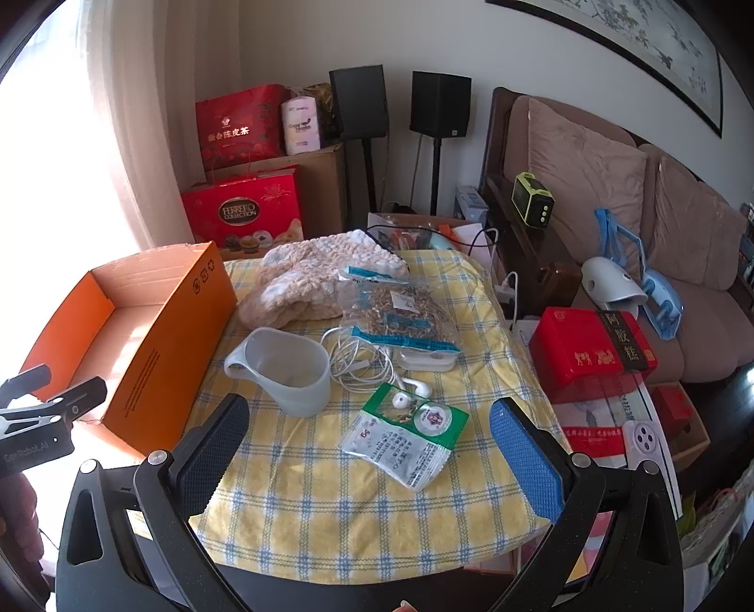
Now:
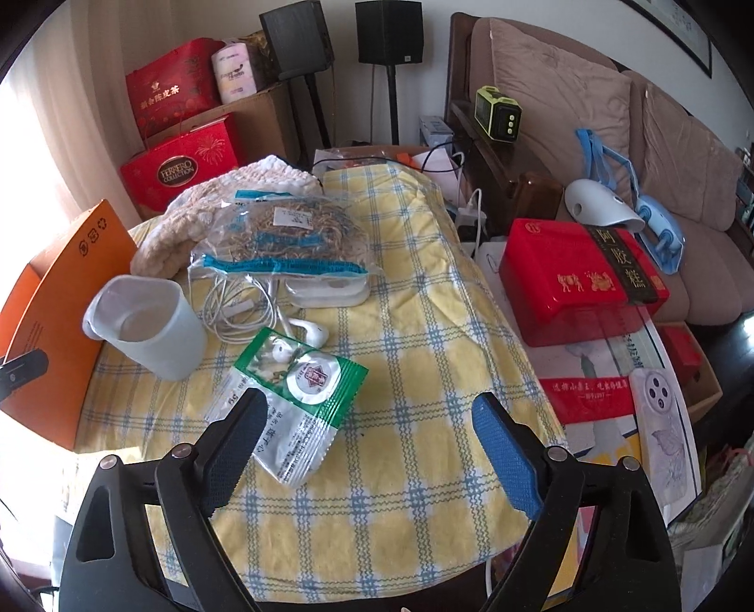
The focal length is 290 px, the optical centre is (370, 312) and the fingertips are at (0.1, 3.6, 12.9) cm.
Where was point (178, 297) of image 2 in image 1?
[325, 355]
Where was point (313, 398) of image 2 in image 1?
[433, 432]
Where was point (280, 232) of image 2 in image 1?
[397, 313]
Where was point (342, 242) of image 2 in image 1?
[440, 325]
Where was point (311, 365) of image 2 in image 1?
[431, 411]
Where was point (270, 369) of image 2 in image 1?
[393, 413]
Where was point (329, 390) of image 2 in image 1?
[445, 427]
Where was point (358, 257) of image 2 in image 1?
[452, 338]
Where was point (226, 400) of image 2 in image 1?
[359, 434]
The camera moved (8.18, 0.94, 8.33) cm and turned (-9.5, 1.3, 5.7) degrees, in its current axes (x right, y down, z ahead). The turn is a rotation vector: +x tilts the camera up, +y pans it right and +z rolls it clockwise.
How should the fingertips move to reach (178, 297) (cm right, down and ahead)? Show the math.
Same point in image 1: (325, 355)
Lens distortion: too large to triangulate
Depth ≈ 16.6 cm
Right of the camera ≈ -13.1 cm
Down from the camera ≈ -1.0 cm
From the fingertips = (right, down, depth) - fingertips = (-13.1, -1.0, 16.6) - (0.1, 3.6, 12.9) = (-13.2, -4.6, 3.7) cm
Would closing now pinch that exact spot? no
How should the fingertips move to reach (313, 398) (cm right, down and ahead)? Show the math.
Same point in image 1: (433, 432)
Lens distortion: too large to triangulate
Depth ≈ 14.2 cm
Right of the camera ≈ -2.9 cm
Down from the camera ≈ 4.4 cm
From the fingertips = (right, down, depth) - fingertips = (-2.9, 4.4, 14.2) - (0.1, 3.6, 12.9) = (-3.0, 0.8, 1.3) cm
Would closing now pinch that exact spot? maybe
